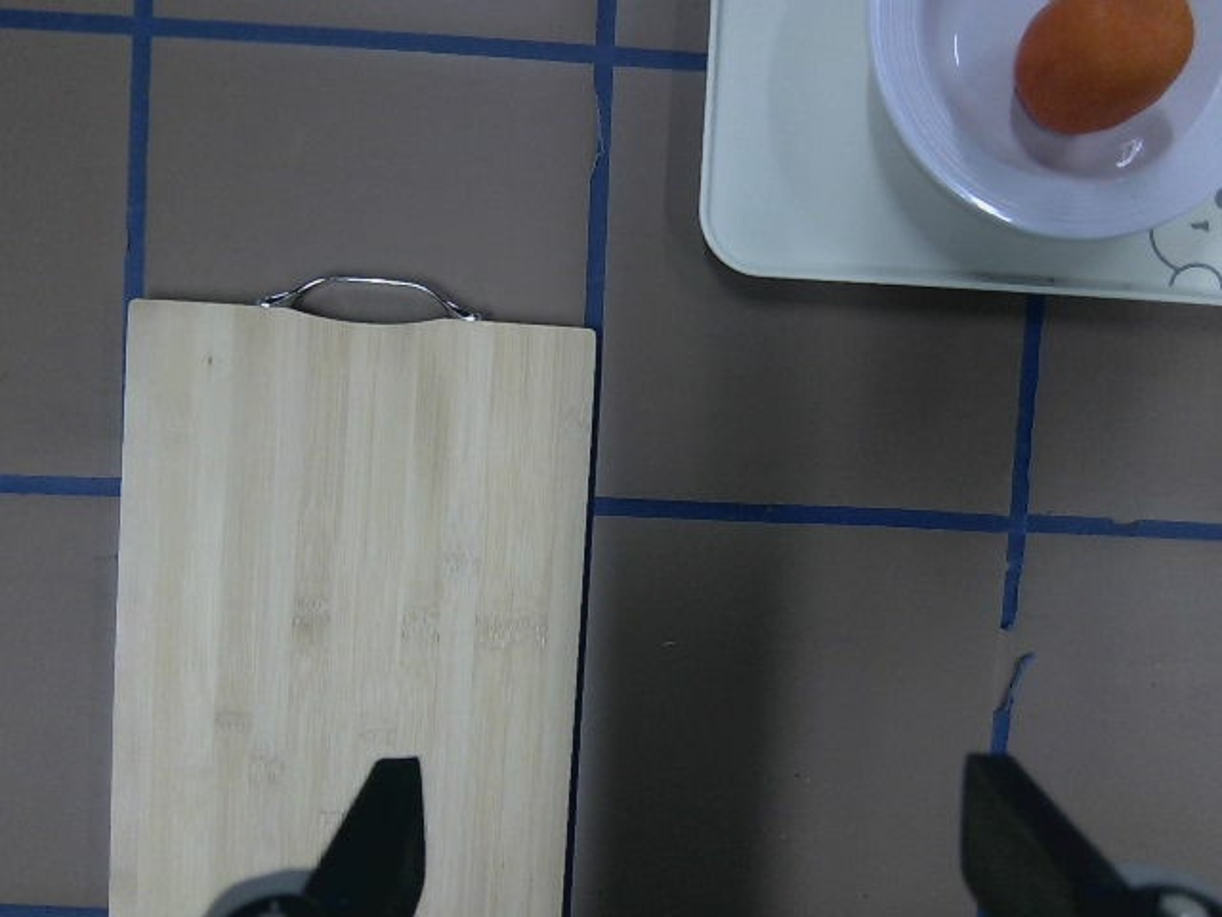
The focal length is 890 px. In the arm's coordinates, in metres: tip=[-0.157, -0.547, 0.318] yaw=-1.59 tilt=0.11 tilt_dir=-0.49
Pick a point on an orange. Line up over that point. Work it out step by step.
Orange: at (1106, 58)
Spot straight below the gripper: (614, 560)
Gap right in the image ≈ 0.225 m
Gap up in the image ≈ 0.232 m
Image right, in the arm's axes = (cos(yaw), sin(yaw)) = (cos(-1.59), sin(-1.59)) = (-0.019, -1.000)
Image up, in the arm's axes = (-sin(yaw), cos(yaw)) = (1.000, -0.019)
Move = gap right × image right + gap up × image up = 0.225 × (-0.019, -1.000) + 0.232 × (1.000, -0.019) = (0.228, -0.229) m
Target = tip + move = (-0.157, -0.547) + (0.228, -0.229) = (0.071, -0.776) m
Length of the move = √(0.228² + (-0.229)²) = 0.323 m
Lined up before moving (within 0.02 m)? 0.323 ≥ 0.02, so no
